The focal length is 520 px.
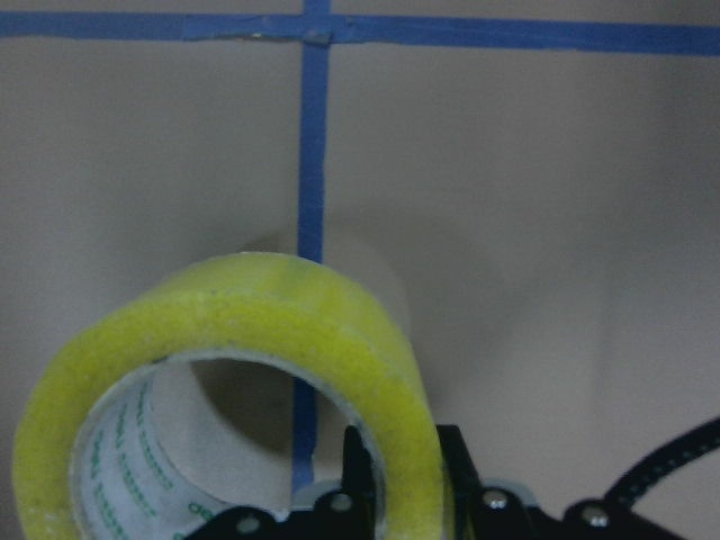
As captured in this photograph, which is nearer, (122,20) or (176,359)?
(176,359)

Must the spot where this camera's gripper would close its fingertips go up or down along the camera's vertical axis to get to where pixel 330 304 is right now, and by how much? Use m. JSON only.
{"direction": "up", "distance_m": 0.048}

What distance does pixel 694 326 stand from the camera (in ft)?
0.645

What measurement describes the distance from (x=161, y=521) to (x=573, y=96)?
0.665 ft

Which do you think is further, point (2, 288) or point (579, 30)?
point (2, 288)

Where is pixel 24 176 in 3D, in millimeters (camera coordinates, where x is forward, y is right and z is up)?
(204, -132, 38)

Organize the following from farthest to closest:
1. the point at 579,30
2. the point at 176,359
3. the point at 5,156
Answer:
the point at 5,156 > the point at 579,30 > the point at 176,359

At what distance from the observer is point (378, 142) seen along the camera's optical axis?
0.633 ft

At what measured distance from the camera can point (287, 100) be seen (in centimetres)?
19.2

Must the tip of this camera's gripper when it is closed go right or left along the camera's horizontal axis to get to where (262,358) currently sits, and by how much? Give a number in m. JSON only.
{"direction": "left", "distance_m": 0.036}

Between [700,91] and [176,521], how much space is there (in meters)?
0.236

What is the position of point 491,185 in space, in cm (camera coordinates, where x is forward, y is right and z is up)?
(19.3, 4.8, 3.2)

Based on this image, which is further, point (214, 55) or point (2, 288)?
point (2, 288)

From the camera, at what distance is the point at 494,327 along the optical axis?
20.2 cm

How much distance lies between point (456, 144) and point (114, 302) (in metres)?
0.148

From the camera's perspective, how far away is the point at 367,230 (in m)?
0.199

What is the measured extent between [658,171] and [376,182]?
102 millimetres

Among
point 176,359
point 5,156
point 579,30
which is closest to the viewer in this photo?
point 176,359

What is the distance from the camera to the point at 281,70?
0.626ft

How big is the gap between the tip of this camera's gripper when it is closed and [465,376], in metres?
0.056

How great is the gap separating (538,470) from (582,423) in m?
0.026

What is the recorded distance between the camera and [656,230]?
19.2cm

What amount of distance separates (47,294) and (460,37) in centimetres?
18.9

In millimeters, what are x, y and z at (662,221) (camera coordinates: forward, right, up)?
(191, 110, 19)

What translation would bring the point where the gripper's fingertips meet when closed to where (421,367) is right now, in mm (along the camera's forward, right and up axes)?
(46, 11, 20)

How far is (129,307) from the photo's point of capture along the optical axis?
12.4cm

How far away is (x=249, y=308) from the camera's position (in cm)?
12.3
